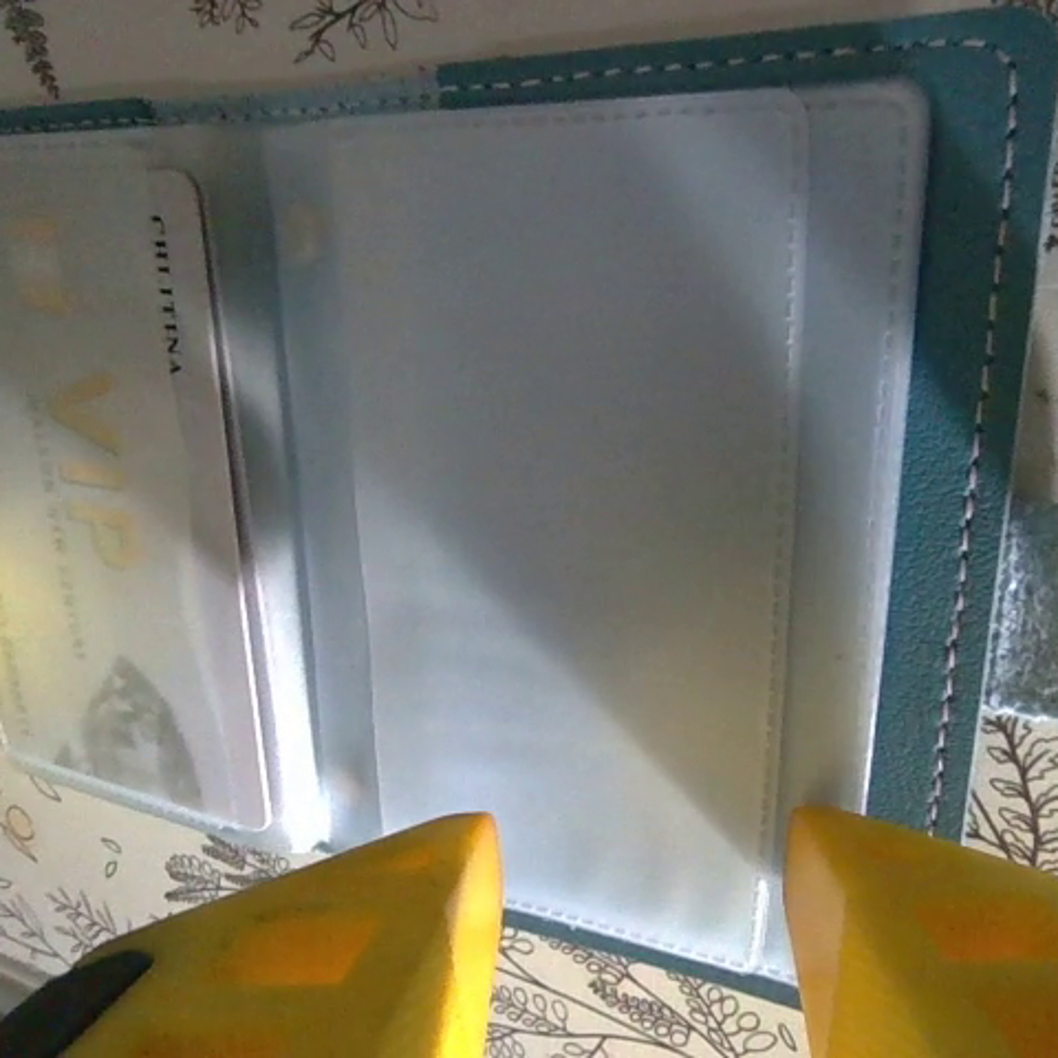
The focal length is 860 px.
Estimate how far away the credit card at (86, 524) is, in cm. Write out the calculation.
Physical span ≈ 9.3 cm
Opposite edges: (43, 146), (118, 792)
Apparent span = sqrt((118 - 43)^2 + (792 - 146)^2) = 650 px
Depth = focal length * physical span / apparent span = 860 * 9.3 / 650 = 12.3 cm
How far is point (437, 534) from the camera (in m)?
0.098
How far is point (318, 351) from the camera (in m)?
0.100
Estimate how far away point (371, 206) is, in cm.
9.2
